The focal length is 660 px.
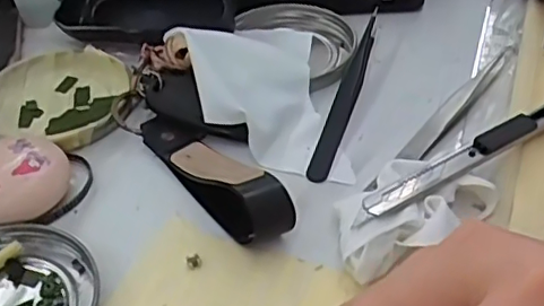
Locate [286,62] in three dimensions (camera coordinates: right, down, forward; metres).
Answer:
(0.008, -0.048, 0.351)

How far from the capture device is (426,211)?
10.66 inches

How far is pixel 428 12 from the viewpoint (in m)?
0.41

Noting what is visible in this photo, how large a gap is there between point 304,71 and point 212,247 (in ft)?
0.39

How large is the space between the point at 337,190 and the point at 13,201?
0.466ft

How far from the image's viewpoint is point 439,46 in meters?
0.39

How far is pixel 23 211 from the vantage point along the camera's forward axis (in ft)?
0.92

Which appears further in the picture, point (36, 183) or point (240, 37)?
point (240, 37)

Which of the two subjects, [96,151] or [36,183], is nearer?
[36,183]

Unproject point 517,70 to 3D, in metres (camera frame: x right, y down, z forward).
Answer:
(0.132, -0.044, 0.353)

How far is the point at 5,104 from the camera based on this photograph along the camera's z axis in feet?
1.16

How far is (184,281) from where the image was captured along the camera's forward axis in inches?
10.43

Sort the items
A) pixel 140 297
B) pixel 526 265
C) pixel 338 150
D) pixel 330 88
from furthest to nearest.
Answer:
pixel 330 88 → pixel 338 150 → pixel 140 297 → pixel 526 265

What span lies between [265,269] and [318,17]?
188mm

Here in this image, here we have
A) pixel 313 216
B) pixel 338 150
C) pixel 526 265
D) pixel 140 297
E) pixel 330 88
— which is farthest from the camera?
pixel 330 88

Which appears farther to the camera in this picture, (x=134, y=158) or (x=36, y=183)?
(x=134, y=158)

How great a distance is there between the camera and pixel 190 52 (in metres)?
0.34

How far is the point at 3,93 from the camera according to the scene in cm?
35.9

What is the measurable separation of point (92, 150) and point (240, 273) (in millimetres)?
111

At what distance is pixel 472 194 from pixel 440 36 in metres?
0.14

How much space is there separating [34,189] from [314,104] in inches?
5.69

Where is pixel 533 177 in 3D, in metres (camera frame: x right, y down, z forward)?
(0.114, 0.011, 0.288)

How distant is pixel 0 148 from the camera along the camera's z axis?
0.966ft
